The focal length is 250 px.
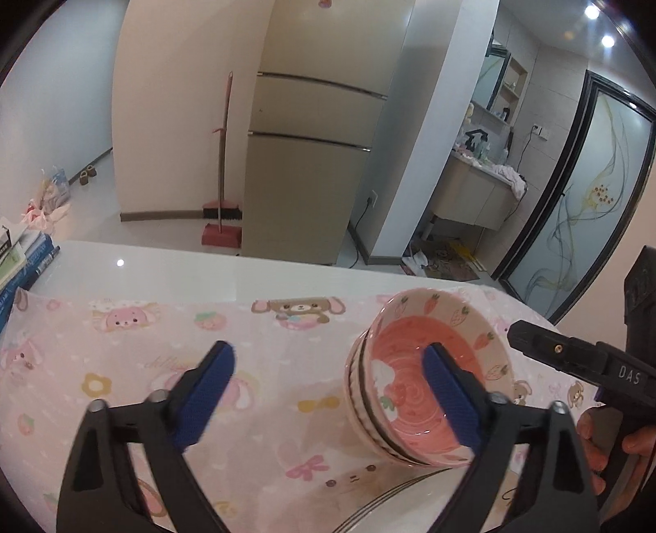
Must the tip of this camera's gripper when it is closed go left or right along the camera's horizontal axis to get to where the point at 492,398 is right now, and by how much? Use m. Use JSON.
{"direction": "right", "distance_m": 0.056}

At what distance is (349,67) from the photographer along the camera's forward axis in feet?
2.307

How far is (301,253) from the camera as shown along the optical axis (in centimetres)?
130.7

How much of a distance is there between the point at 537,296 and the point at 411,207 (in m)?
1.321

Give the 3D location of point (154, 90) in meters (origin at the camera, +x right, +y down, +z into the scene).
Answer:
(-0.935, -0.998, 0.847)

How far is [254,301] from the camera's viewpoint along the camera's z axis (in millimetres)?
251

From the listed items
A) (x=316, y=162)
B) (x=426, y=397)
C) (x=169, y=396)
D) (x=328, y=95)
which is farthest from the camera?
(x=316, y=162)

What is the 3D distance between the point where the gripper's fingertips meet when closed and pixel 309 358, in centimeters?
9.8

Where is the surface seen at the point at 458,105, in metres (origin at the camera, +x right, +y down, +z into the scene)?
(0.661, -0.842, 0.924)

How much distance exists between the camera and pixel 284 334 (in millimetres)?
230

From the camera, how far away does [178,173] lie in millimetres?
1236

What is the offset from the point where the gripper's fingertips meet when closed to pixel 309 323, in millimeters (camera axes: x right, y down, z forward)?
(-17, 15, 116)

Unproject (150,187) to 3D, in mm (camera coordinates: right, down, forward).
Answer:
(-1115, -543, 1241)

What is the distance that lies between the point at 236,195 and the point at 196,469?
4.257 feet

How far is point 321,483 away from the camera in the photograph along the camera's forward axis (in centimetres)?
13.5

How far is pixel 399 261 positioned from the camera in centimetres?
163.6

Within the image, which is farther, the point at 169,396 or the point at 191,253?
the point at 191,253

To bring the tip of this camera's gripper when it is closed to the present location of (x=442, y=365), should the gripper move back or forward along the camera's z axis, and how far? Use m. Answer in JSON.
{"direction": "back", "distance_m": 0.043}

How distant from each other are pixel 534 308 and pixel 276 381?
214.9 cm

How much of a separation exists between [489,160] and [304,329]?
7.073 ft

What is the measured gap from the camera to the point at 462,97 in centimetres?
89.1

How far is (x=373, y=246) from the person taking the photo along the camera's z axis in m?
1.495

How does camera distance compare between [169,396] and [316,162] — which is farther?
[316,162]

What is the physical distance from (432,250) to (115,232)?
2.362m

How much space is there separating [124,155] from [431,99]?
173.4 cm

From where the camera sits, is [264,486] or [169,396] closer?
[169,396]

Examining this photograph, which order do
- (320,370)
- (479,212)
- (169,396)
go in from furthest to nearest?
(479,212)
(320,370)
(169,396)
